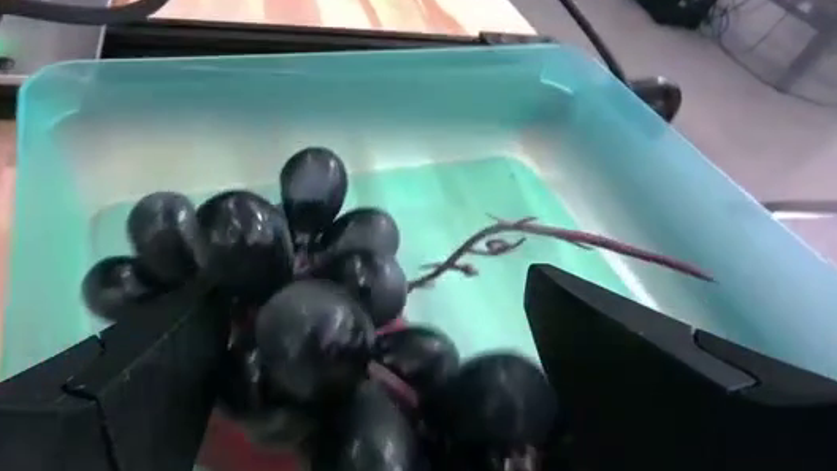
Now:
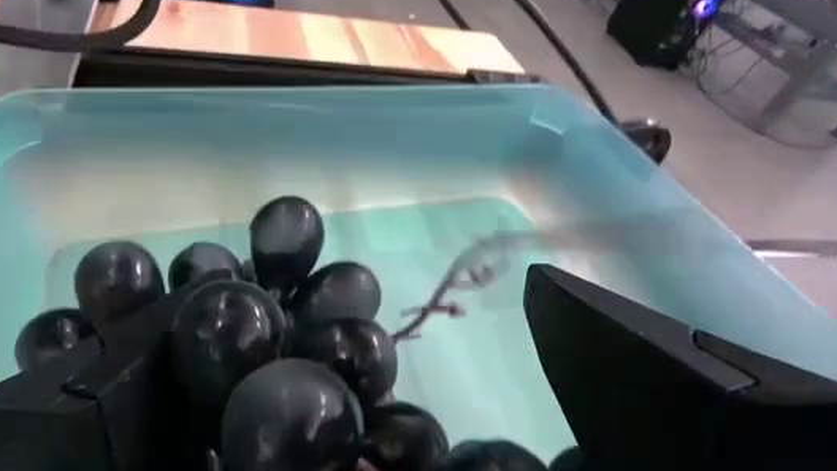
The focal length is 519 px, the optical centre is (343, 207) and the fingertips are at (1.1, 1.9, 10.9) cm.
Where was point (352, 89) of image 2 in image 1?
[368, 54]
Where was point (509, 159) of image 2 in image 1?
[520, 119]
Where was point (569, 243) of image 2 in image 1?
[579, 199]
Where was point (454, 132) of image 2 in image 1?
[466, 94]
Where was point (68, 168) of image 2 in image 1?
[106, 135]
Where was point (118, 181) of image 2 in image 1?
[151, 146]
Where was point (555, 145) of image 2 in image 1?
[565, 104]
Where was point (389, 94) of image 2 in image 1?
[403, 58]
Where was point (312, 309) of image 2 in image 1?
[337, 251]
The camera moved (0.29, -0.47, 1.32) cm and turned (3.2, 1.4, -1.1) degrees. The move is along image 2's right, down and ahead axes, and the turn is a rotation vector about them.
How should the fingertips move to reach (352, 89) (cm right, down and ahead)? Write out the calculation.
Same point in image 1: (368, 54)
Lens distortion: small
Corrected for the turn = (368, 54) rotated by (-3.2, -1.4, 1.1) degrees = (358, 86)
Disparity in x = 358 - 352 = 6 px, too small to triangulate
Depth ≈ 22.6 cm
Right of the camera = (x - centre x) * depth / focal length = (352 - 343) * 22.6 / 519 = 0.4 cm
Down from the camera = (y - centre y) * depth / focal length = (89 - 207) * 22.6 / 519 = -5.1 cm
Offset = (right, down, depth) - fingertips = (0.4, -5.1, 22.6) - (1.1, 1.9, 10.9) = (-0.7, -7.0, 11.7) cm
Between the fingers? no
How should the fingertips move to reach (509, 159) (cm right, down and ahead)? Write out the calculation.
Same point in image 1: (520, 119)
Lens distortion: small
Corrected for the turn = (520, 119) rotated by (-3.2, -1.4, 1.1) degrees = (506, 152)
Disparity in y = 152 - 159 = -7 px, too small to triangulate
Depth ≈ 27.9 cm
Right of the camera = (x - centre x) * depth / focal length = (509 - 343) * 27.9 / 519 = 8.9 cm
Down from the camera = (y - centre y) * depth / focal length = (159 - 207) * 27.9 / 519 = -2.6 cm
Offset = (right, down, depth) - fingertips = (8.9, -2.6, 27.9) - (1.1, 1.9, 10.9) = (7.8, -4.5, 17.0) cm
Between the fingers? no
